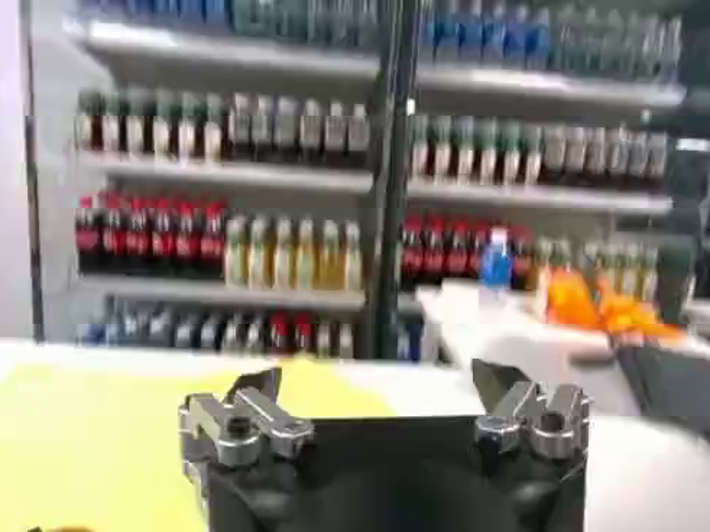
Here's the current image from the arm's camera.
Input: depth of the surface at (100, 311)
(in m) A rough figure will do.
Output: It's roughly 1.5 metres from the lens.
Input: Range to the shirt at pixel (60, 440)? (in m) A rough figure will do.
Output: 0.4 metres.
Input: Give me the range from the camera to the surface at (401, 259). (in m) A rough figure will do.
Output: It's 1.4 metres away.
Input: What depth would a depth sensor at the camera report for the surface at (694, 106)? (in m) A rough figure will do.
Output: 1.4 metres, roughly.
